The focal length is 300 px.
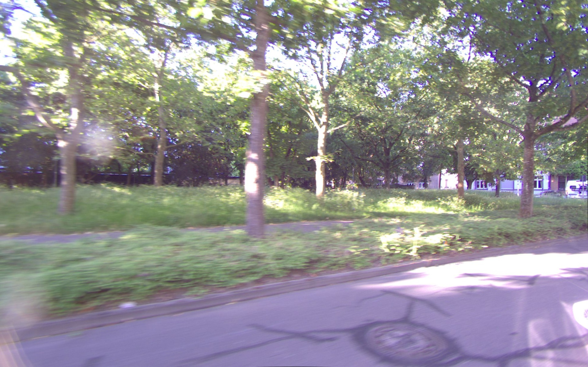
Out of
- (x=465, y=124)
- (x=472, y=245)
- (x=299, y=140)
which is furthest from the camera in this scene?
(x=299, y=140)

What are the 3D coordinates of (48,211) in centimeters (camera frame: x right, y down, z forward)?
(-722, 72, 877)

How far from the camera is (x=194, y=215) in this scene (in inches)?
383

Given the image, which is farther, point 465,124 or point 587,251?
point 465,124

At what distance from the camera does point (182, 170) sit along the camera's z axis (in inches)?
993

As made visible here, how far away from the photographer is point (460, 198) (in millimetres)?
16752

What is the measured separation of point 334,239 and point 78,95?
888 centimetres

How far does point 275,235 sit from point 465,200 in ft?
46.8

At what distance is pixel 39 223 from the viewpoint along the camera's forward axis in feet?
25.2

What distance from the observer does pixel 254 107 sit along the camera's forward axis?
600 cm

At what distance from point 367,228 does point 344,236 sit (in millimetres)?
707

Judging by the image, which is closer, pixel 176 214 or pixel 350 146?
pixel 176 214

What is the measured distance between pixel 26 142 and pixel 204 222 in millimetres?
19293

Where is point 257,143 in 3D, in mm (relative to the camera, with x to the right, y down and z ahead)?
(-767, -807, 6006)

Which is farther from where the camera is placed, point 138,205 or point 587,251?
point 138,205

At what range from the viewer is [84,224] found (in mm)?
7994

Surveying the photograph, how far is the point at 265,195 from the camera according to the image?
1266 cm

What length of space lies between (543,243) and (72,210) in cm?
1439

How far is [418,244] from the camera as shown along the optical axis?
6644 millimetres

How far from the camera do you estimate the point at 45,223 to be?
25.4 ft

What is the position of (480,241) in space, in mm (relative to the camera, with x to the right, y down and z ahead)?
(4891, 1427, 7981)

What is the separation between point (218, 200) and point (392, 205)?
8356 millimetres

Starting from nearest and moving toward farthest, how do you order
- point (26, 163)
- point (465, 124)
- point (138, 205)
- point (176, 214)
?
point (176, 214) → point (138, 205) → point (465, 124) → point (26, 163)
